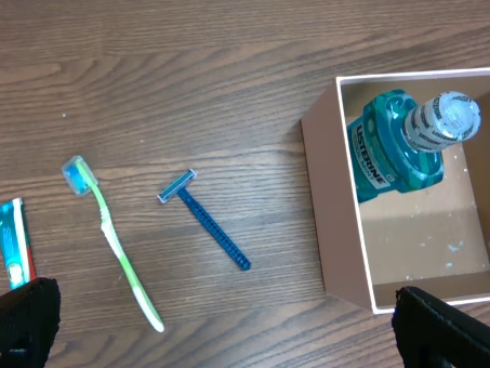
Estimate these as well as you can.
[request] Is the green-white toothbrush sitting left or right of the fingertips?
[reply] Easy: left.
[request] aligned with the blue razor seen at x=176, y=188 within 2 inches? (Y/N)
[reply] N
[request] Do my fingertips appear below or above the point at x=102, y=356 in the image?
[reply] The fingertips appear above the point at x=102, y=356 in the image.
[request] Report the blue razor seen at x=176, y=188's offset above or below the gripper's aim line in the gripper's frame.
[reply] Shift 3.7 inches down.
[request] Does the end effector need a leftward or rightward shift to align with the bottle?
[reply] Looks like right.
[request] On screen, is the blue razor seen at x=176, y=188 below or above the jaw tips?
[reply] The blue razor seen at x=176, y=188 appears above the jaw tips in the image.
